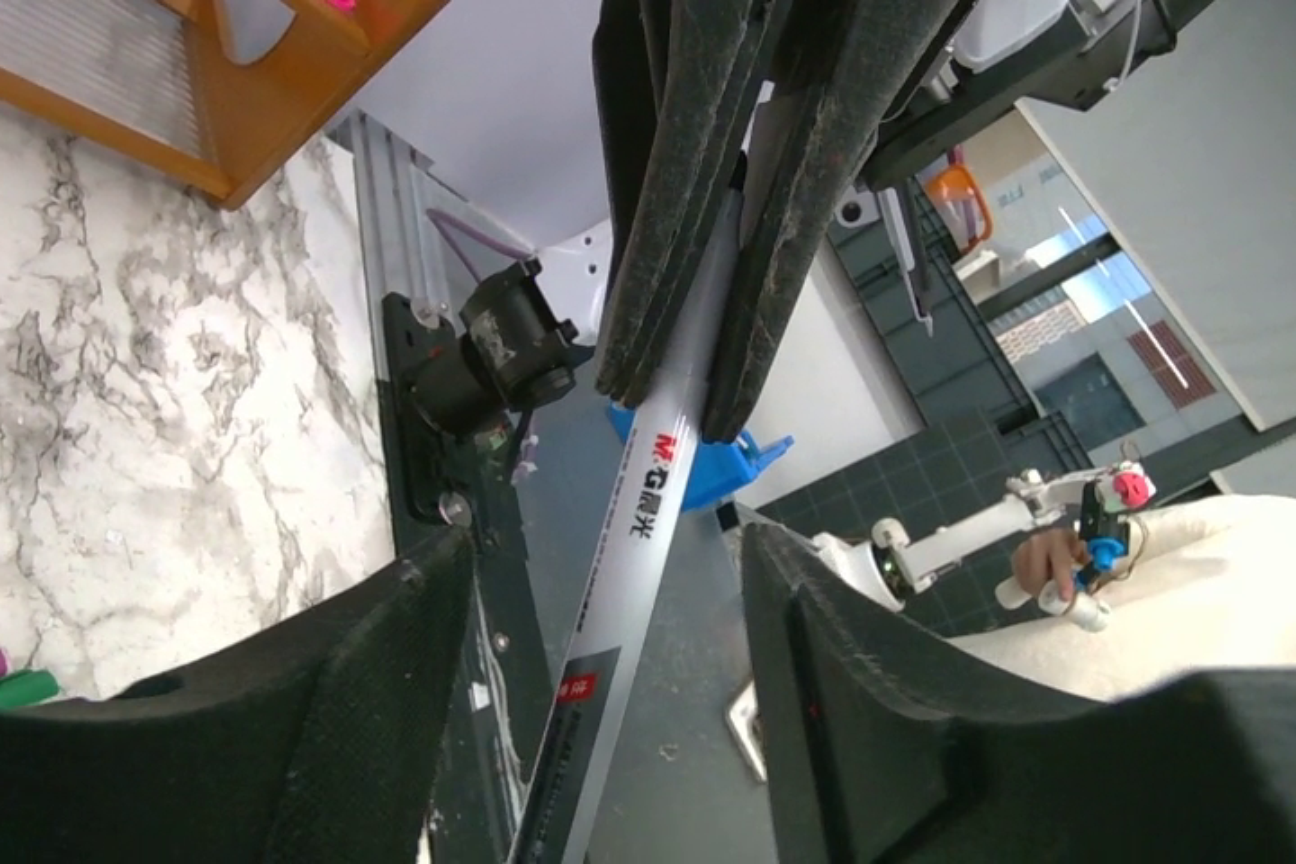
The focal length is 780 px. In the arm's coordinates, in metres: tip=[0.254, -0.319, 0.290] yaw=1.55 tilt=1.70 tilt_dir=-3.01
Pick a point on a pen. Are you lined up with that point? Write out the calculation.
Pen: pixel (638, 524)
Going straight down, the gripper lands: below the picture
Offset right in the picture ≈ -0.021 m
Offset up in the picture ≈ -0.028 m (measured parallel to the ground, though from here the point appears above the landing spot)
Picture right, in the arm's axes = (cos(yaw), sin(yaw)) = (cos(1.55), sin(1.55)) = (0.021, 1.000)
Picture up, in the arm's axes = (-sin(yaw), cos(yaw)) = (-1.000, 0.021)
Move = offset right × picture right + offset up × picture up = -0.021 × (0.021, 1.000) + (-0.028) × (-1.000, 0.021) = (0.028, -0.022) m
New position = tip + move = (0.254, -0.319) + (0.028, -0.022) = (0.282, -0.341) m
Distance to move = √(0.028² + (-0.022)²) = 0.036 m
Lined up (within 0.02 m)? 0.036 ≥ 0.02, so no
